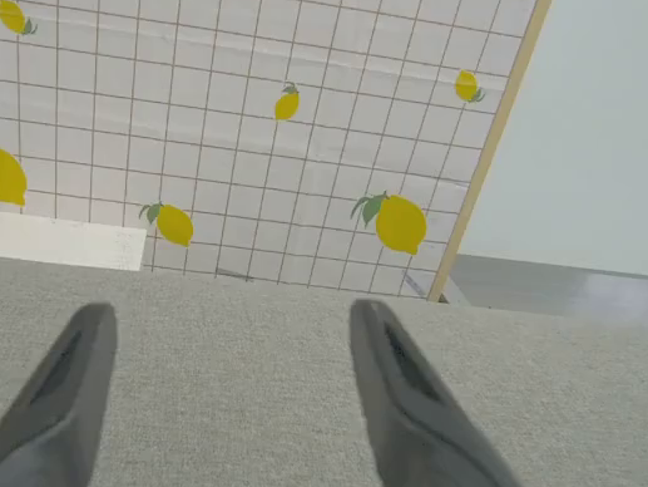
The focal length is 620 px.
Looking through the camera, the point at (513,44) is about 85.9 centimetres away.
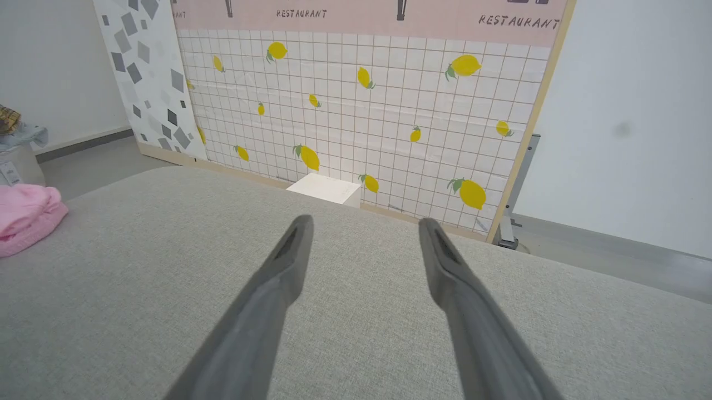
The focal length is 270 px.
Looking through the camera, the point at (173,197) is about 45.8 centimetres away.
